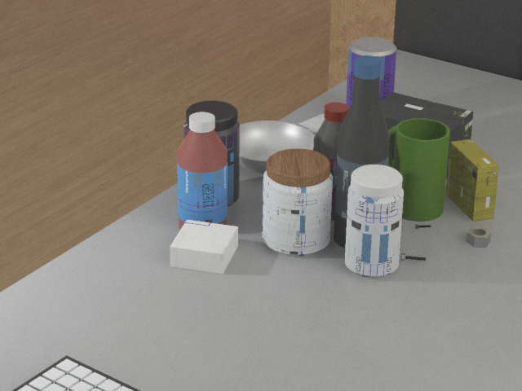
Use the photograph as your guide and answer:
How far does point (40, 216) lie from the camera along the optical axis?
3.25 metres

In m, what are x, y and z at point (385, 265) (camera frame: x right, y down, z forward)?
(0.142, 0.079, 1.548)

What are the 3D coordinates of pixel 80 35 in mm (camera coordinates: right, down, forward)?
(-571, -506, 4295)

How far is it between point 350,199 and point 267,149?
33.5 cm

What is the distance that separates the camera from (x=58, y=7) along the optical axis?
451.6cm

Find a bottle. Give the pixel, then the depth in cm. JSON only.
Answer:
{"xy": [202, 173], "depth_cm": 159.9}

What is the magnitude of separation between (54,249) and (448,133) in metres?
1.63

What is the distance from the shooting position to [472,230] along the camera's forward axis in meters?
1.64

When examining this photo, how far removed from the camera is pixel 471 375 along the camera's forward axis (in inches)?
54.79

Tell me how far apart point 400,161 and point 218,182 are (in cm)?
22.6

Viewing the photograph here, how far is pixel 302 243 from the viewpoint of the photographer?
158.7 cm

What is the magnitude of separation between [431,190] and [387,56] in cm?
26.5

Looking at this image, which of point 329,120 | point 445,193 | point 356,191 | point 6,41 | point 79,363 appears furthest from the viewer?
point 6,41

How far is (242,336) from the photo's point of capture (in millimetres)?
1450

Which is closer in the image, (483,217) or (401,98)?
(483,217)

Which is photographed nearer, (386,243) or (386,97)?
(386,243)

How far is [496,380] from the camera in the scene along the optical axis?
1.39m

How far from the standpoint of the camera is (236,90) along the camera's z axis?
3924 mm
